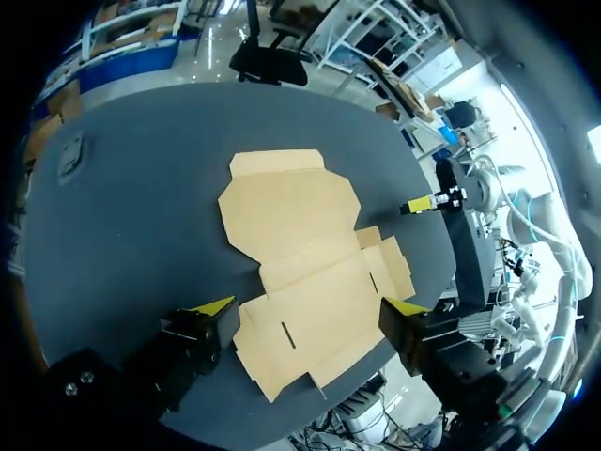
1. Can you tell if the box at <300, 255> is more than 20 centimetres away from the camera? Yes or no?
yes
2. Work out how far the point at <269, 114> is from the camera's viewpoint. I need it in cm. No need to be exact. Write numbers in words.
thirty-six centimetres
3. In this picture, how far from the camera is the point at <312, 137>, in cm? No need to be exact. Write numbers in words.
forty centimetres
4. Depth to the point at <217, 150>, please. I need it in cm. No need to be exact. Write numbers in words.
twenty-eight centimetres
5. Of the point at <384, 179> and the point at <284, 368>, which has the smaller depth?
the point at <284, 368>
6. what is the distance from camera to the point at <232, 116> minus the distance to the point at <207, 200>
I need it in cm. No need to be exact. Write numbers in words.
six centimetres
